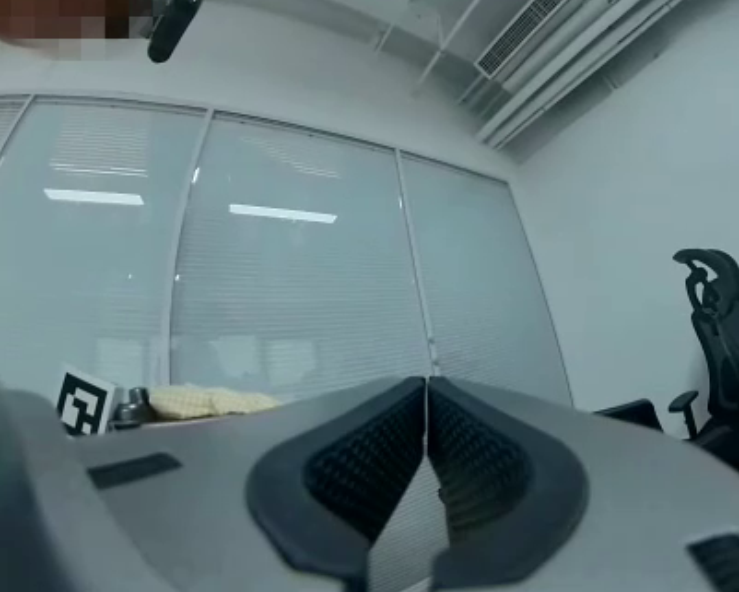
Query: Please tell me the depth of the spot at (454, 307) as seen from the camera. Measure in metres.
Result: 1.474 metres.
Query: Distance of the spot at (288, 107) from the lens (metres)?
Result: 1.428 metres.
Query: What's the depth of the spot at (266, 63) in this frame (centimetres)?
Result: 144.0 centimetres.
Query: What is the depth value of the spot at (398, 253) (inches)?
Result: 56.8 inches.
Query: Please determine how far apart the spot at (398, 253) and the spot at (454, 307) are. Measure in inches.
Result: 16.6 inches.
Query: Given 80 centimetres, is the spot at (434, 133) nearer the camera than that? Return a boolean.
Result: False
